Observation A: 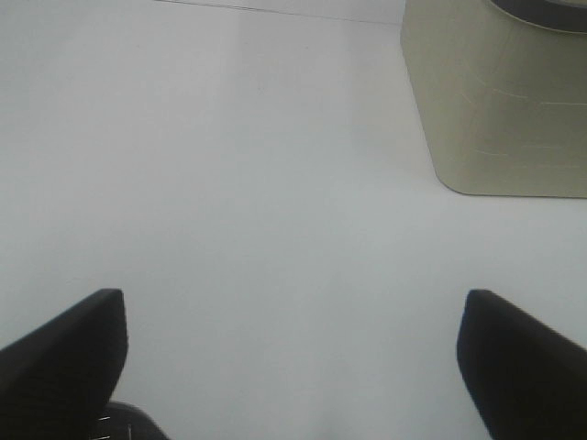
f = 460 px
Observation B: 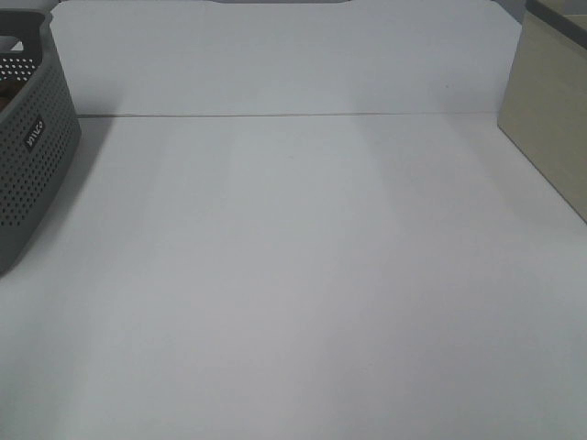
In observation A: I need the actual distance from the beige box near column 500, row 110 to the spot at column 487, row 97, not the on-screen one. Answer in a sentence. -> That's roughly 0.6 inches.
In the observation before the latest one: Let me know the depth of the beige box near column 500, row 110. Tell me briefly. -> 15.0 inches.
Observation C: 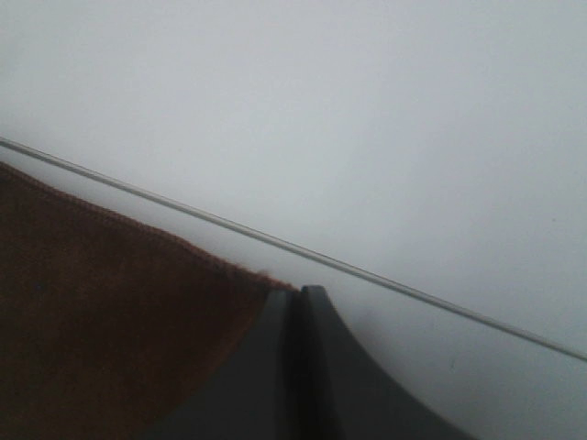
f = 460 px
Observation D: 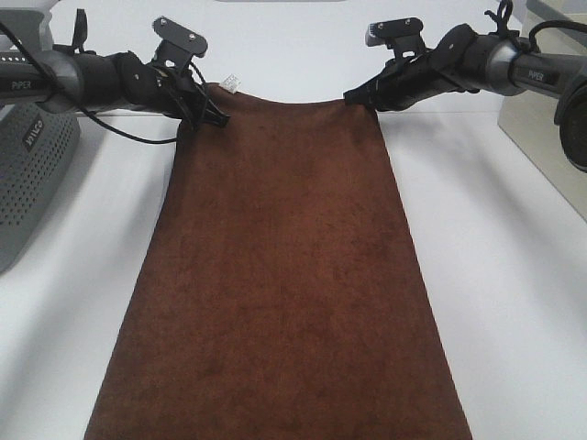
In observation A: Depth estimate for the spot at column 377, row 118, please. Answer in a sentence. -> I'd say 20.8 inches.
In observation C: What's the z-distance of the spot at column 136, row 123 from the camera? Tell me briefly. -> 9.7 inches, roughly.
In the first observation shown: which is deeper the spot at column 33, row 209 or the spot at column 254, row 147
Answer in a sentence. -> The spot at column 254, row 147 is further away.
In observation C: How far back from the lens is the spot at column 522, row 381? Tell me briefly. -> 7.0 inches or so.
